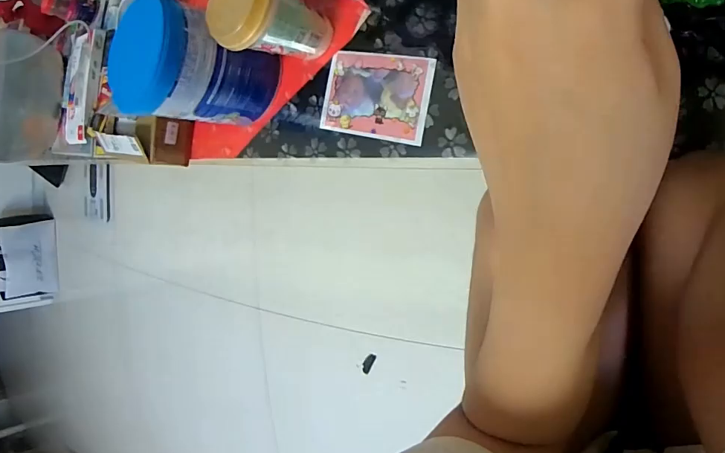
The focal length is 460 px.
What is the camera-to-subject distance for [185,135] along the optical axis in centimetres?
62.1

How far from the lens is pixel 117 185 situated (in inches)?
62.42

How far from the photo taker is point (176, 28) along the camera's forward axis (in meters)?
0.39

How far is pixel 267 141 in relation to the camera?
1.799 feet

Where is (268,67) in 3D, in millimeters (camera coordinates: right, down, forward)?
(-113, -177, 496)

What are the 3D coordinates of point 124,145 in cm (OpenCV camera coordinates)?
(-34.3, -10.0, 58.0)

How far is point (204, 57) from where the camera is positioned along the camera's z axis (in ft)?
1.38

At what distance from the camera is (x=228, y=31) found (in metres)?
0.39

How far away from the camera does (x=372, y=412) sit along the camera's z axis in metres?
1.00

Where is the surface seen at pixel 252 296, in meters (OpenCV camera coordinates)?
(-0.300, 0.191, 1.206)

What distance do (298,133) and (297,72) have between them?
72mm

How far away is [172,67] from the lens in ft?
1.29

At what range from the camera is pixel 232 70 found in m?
0.46
